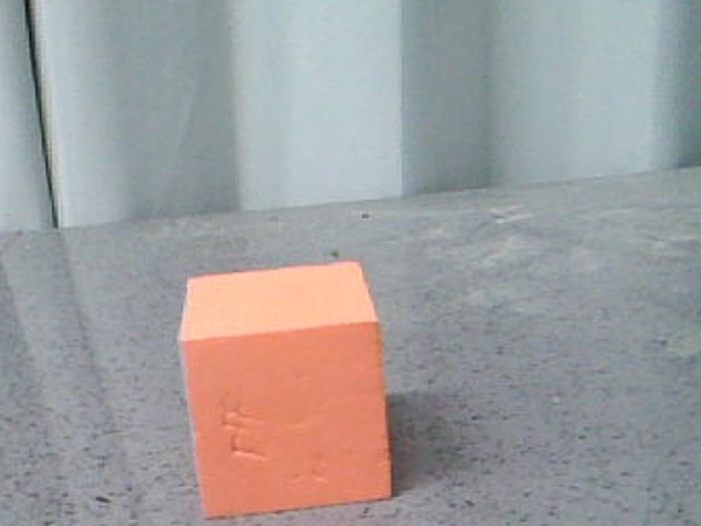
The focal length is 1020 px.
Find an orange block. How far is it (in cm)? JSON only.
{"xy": [281, 342], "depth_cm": 30.1}
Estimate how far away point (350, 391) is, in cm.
30.8
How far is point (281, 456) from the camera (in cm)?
31.5
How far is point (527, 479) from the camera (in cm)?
32.4
